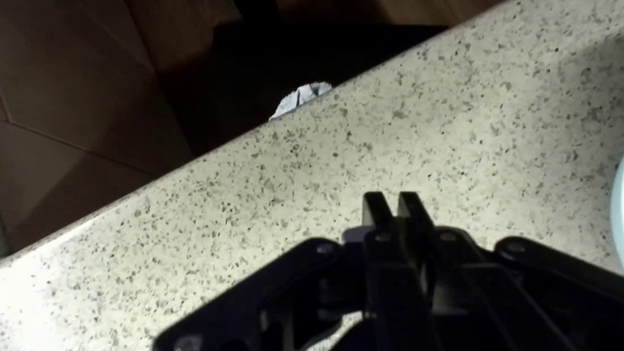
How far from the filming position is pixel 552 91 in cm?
30.2

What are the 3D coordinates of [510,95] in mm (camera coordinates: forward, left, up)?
(305, -147, 59)

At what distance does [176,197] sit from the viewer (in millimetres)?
324

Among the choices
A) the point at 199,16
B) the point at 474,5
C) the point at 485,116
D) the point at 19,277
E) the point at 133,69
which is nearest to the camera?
the point at 485,116

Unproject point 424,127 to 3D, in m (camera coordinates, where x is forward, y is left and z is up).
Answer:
(0.309, -0.084, 0.036)

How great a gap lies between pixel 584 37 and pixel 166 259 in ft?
1.16

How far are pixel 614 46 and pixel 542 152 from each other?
97 mm

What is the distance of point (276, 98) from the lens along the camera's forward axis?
4.011ft

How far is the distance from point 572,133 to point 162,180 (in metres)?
0.31

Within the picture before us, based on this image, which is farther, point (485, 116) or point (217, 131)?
point (217, 131)

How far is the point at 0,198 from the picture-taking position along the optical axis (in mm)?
393

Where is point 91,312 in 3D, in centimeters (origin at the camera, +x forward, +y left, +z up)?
(31.6, 16.7, -10.4)

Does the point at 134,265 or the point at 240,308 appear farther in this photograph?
the point at 134,265

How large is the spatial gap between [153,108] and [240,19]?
441 millimetres

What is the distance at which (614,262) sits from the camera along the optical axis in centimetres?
27.5

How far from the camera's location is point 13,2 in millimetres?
637

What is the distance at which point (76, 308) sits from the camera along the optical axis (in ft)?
1.04

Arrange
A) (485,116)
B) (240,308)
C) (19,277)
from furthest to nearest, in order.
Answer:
(19,277)
(485,116)
(240,308)

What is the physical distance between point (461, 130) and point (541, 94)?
63 millimetres

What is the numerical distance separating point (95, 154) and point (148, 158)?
0.19m

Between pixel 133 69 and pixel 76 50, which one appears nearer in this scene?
pixel 76 50

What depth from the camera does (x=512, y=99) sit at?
0.30 metres

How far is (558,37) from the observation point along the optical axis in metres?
0.31
